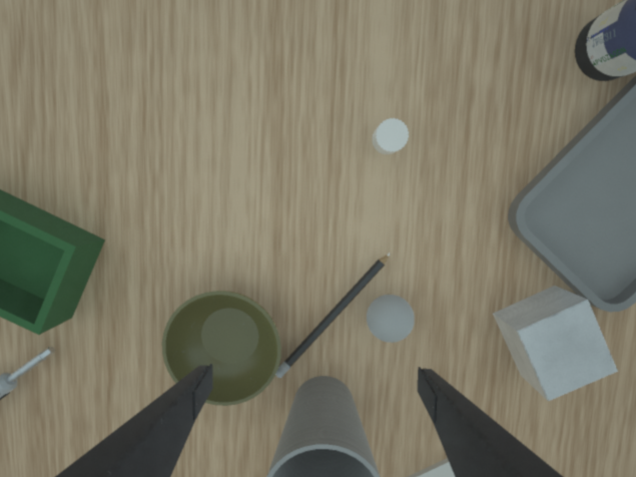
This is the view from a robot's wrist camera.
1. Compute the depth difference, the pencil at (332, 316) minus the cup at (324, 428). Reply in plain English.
With the cup at (324, 428) set to zero depth, the pencil at (332, 316) sits at 3.1 in.
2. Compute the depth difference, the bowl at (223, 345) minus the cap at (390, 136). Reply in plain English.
With the cap at (390, 136) set to zero depth, the bowl at (223, 345) sits at 1.8 in.
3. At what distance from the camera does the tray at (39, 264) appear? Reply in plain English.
The range from the camera to the tray at (39, 264) is 13.6 in.
